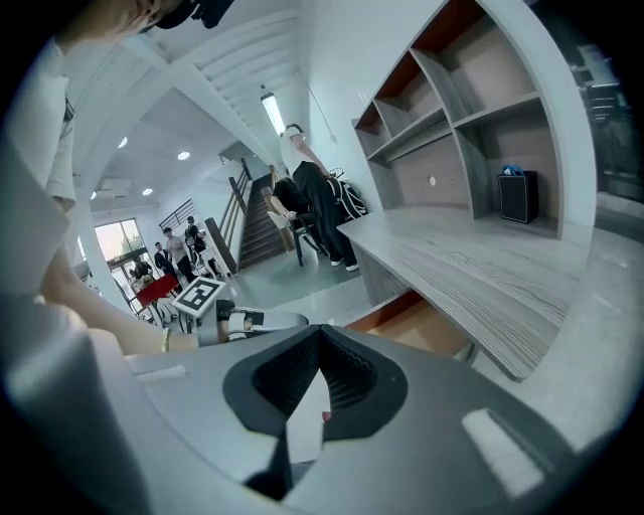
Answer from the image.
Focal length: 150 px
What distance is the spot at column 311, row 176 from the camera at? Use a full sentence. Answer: The camera is separated from the spot at column 311, row 176 by 1078 millimetres.
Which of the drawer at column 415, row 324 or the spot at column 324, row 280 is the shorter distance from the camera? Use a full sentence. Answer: Looking at the drawer at column 415, row 324 and the spot at column 324, row 280, the camera sits closer to the drawer at column 415, row 324.
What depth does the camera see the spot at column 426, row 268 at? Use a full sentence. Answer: The scene depth at the spot at column 426, row 268 is 258 millimetres.
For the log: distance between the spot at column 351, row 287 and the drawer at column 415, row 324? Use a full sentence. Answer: Between the spot at column 351, row 287 and the drawer at column 415, row 324, the distance is 854 millimetres.
